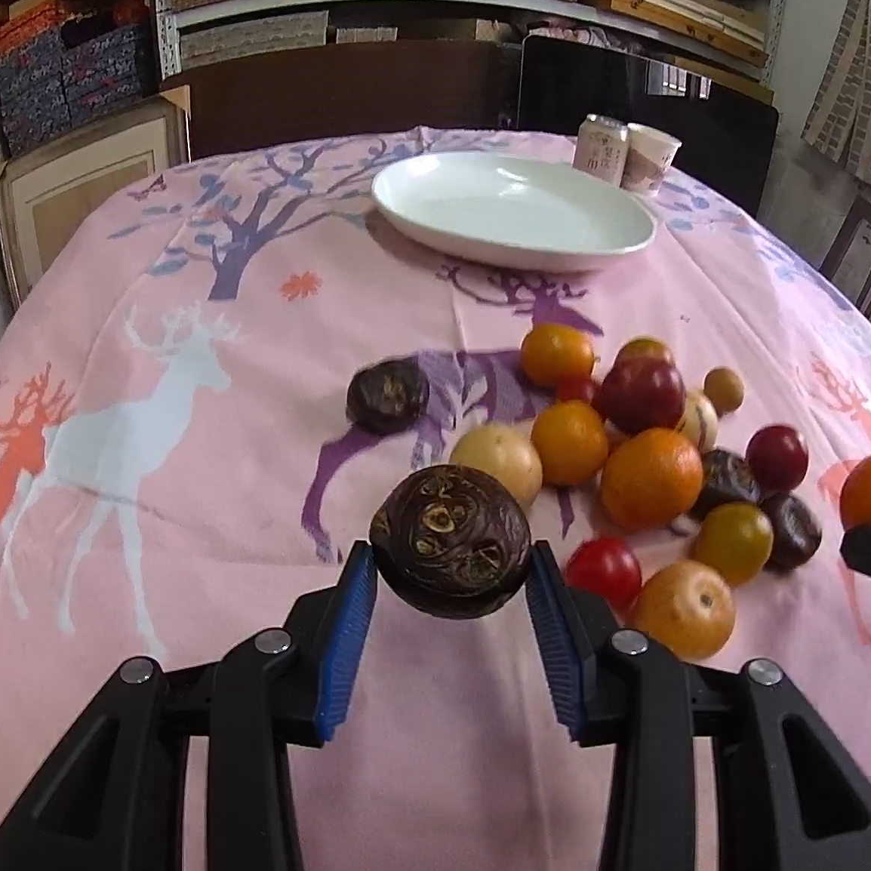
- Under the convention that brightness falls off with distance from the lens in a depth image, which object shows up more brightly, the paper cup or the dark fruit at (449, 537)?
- the dark fruit
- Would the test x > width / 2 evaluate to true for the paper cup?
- yes
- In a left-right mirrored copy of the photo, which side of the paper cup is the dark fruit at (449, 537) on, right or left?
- right
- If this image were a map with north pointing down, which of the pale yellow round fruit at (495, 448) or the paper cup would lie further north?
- the pale yellow round fruit
